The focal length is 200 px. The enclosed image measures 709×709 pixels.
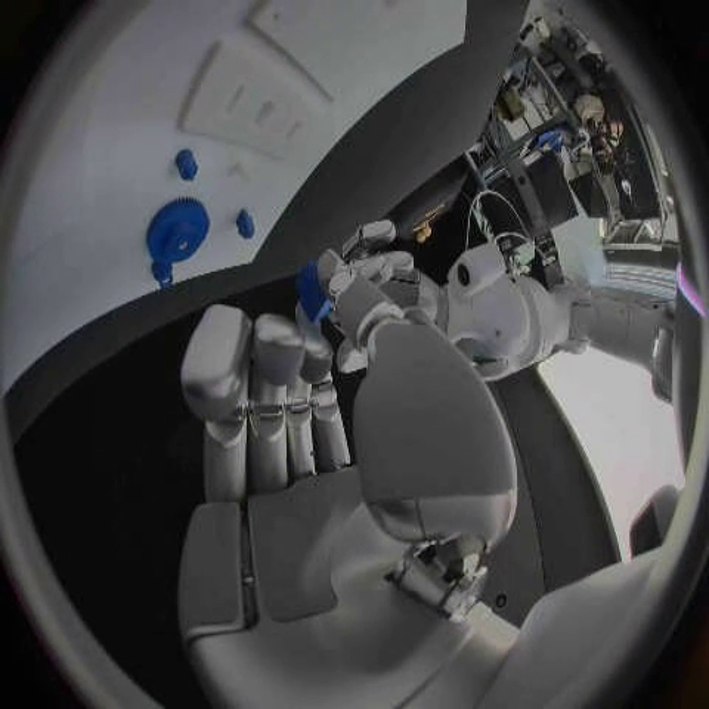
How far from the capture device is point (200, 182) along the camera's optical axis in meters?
0.114

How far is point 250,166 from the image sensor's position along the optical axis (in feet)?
0.460

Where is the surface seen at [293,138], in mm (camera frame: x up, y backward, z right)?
(164, -141, -53)

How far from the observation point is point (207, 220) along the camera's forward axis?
14.3cm

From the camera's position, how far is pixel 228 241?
0.693 feet

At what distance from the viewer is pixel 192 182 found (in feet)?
0.355

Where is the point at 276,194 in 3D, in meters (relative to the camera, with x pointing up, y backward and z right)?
(0.158, -0.205, -0.089)

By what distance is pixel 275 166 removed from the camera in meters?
0.162

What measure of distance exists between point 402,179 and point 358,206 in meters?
0.130

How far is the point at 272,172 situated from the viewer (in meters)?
0.167

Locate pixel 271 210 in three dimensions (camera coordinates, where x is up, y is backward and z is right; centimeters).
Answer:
(15.2, -22.4, -10.3)

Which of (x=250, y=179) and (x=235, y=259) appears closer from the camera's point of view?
(x=250, y=179)

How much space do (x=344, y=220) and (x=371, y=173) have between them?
0.468ft

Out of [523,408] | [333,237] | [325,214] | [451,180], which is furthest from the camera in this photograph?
[523,408]

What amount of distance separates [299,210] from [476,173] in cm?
105.5

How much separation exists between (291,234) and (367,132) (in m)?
0.194

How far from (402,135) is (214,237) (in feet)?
0.966

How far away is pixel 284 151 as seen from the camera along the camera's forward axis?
0.151 metres

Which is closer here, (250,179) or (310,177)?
(250,179)

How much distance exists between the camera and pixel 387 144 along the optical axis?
24.0cm

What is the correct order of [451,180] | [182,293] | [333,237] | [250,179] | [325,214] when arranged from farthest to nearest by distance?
[451,180] → [333,237] → [325,214] → [182,293] → [250,179]

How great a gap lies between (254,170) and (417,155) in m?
0.344

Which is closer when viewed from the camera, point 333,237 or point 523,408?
point 333,237
